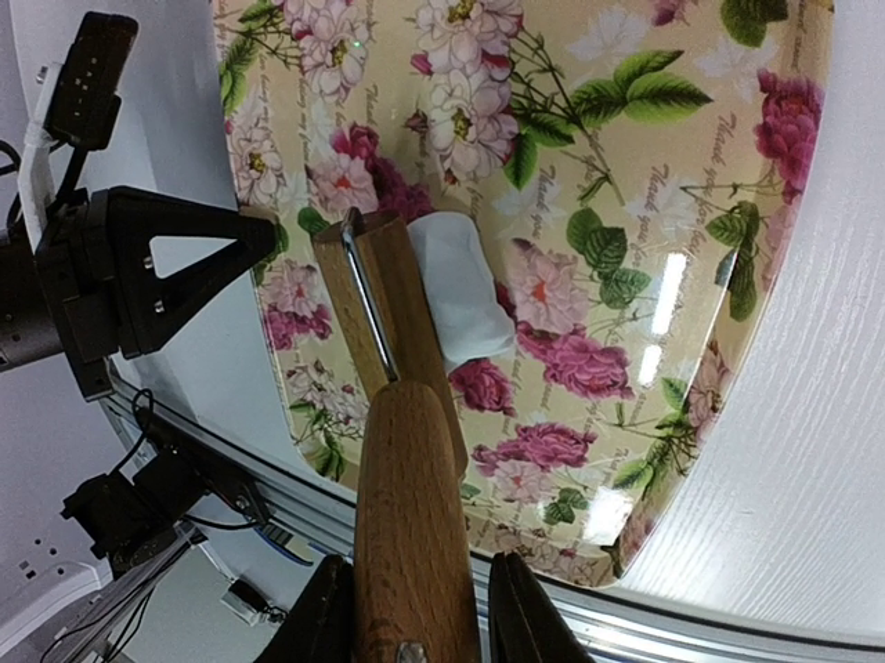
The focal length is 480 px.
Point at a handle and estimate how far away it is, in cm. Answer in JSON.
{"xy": [416, 597], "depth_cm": 7.2}
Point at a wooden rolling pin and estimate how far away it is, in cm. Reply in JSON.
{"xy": [382, 238], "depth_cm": 13.6}
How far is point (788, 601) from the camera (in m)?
0.18
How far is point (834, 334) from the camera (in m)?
0.11
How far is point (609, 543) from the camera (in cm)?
21.4
